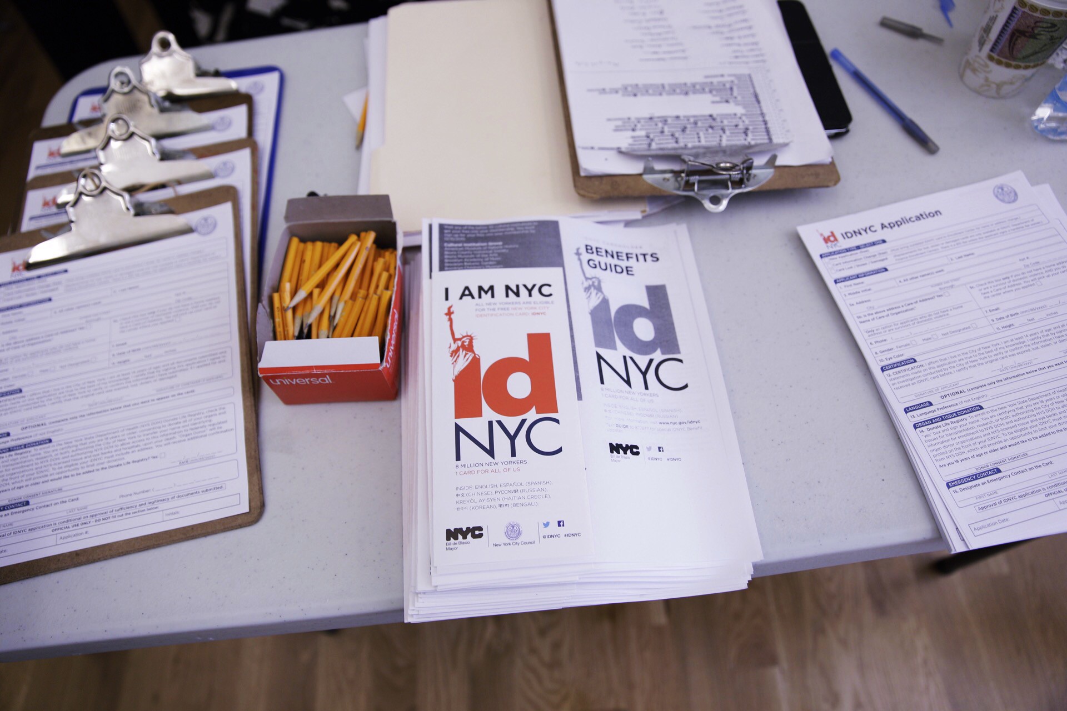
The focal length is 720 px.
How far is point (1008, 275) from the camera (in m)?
0.490
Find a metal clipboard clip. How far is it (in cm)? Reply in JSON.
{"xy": [103, 224], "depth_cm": 51.5}
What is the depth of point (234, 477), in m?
0.449
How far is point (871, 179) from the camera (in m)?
0.551
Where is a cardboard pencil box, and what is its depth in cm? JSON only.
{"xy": [331, 353], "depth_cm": 42.6}
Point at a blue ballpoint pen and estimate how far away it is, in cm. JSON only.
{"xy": [884, 101], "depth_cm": 58.2}
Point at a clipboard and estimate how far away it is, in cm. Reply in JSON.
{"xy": [194, 154], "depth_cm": 56.2}
